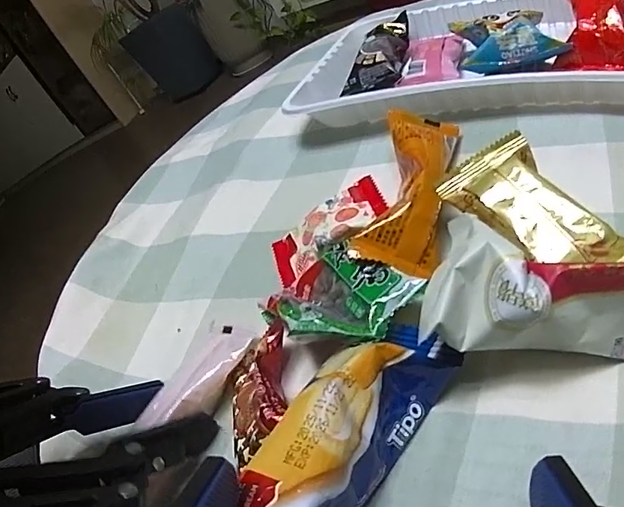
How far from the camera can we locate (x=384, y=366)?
154 millimetres

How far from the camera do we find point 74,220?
7.152ft

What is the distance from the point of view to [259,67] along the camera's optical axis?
2.189 meters

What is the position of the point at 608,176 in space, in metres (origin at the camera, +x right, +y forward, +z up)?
(0.146, 0.196, 0.046)

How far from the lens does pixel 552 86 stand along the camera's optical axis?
0.777ft

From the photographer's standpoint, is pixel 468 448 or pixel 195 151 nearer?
pixel 468 448

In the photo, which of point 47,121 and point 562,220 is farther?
point 47,121

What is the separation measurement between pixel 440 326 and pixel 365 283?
0.059 meters

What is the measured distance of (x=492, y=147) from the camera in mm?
201

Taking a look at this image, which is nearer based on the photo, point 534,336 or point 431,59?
point 534,336

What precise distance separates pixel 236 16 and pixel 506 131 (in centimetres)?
211.8

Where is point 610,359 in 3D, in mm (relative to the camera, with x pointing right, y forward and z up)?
(108, 138, -35)

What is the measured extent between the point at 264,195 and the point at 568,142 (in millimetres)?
198

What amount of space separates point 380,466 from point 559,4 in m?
0.409

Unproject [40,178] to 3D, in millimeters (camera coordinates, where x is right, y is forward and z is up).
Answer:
(-2367, 3478, 749)

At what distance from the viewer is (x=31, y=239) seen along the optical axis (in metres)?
2.488

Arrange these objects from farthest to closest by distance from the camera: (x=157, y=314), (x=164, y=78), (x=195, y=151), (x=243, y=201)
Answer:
(x=164, y=78)
(x=195, y=151)
(x=243, y=201)
(x=157, y=314)

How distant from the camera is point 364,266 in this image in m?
0.200

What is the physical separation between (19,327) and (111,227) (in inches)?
74.25

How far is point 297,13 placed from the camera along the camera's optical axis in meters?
1.879

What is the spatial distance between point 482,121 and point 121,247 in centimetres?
28.6

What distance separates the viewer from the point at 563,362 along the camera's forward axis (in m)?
0.146

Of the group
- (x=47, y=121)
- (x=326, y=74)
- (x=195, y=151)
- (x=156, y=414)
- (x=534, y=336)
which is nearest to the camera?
(x=534, y=336)
